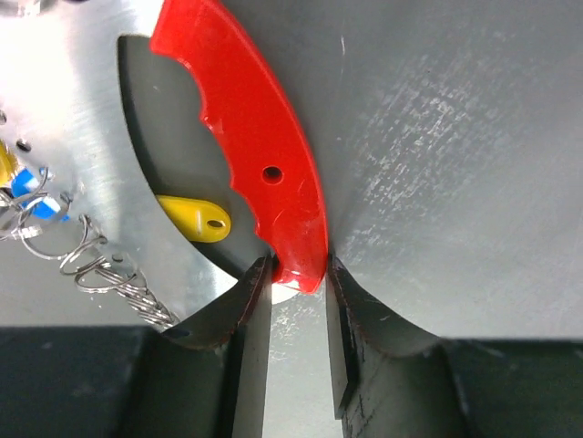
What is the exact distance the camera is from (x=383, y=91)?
0.353 ft

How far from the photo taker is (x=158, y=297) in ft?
0.52

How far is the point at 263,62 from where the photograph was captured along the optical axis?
0.321 feet

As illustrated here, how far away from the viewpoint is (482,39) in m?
0.10

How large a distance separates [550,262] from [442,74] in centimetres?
9.6

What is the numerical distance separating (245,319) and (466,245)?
100 millimetres

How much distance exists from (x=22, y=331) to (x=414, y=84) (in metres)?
0.11

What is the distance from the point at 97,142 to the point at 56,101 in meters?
0.02

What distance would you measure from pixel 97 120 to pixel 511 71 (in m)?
0.13

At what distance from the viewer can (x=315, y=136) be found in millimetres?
117

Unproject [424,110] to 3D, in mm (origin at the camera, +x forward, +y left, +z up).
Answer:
(110, -40, 34)

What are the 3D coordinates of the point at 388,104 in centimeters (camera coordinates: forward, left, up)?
(11.0, -2.9, 3.6)

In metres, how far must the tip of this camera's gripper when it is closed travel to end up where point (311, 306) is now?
0.03

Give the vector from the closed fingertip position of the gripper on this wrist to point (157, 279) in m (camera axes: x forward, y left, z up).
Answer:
(0.004, 0.061, -0.007)

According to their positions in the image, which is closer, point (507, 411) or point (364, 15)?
point (507, 411)

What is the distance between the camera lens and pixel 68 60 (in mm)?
100

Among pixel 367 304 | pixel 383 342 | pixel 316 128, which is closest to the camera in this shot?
pixel 383 342

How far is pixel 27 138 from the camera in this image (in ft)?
0.38

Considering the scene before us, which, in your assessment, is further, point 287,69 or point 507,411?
point 287,69

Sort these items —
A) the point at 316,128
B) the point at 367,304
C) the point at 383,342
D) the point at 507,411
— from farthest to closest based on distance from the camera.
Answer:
the point at 316,128, the point at 367,304, the point at 383,342, the point at 507,411

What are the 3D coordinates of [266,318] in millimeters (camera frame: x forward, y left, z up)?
(118, 10, -33)

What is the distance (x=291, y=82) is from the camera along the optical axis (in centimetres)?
10.7

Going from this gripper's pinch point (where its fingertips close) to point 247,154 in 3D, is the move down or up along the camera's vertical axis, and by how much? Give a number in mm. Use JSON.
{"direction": "up", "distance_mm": 40}

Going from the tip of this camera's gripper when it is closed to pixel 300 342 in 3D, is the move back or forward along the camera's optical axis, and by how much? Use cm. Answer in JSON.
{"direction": "forward", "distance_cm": 3.5}

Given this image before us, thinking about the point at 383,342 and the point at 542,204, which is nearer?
the point at 383,342

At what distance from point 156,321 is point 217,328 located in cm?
10.9

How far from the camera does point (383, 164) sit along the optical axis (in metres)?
0.12
